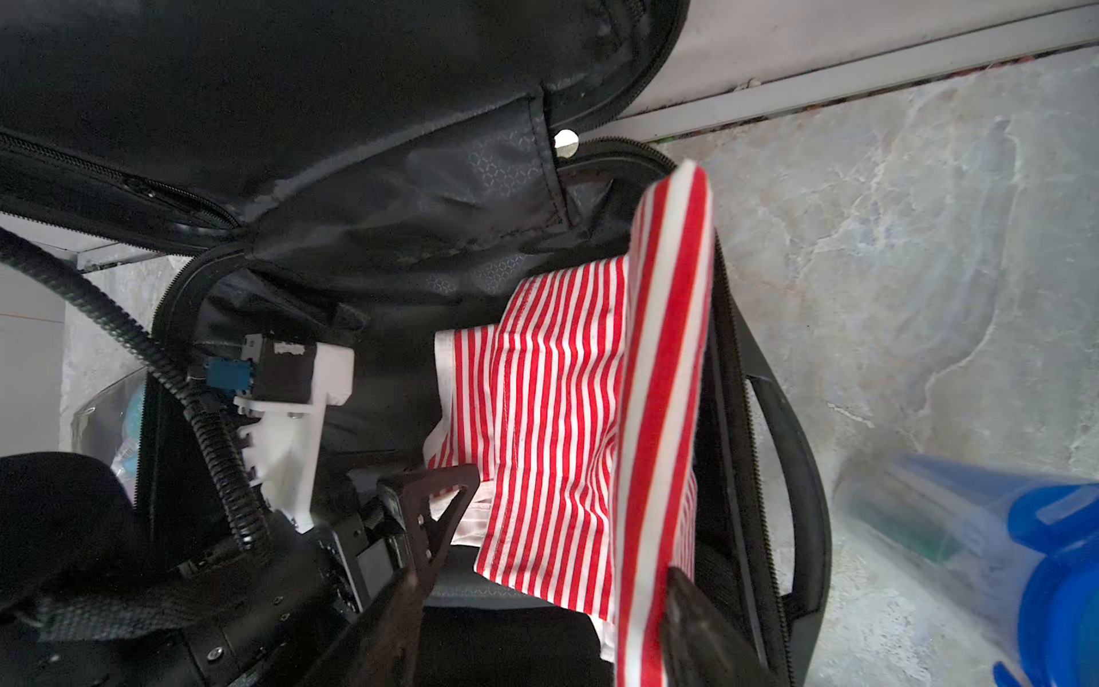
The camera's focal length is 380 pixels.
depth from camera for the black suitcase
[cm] About 22.0 centimeters
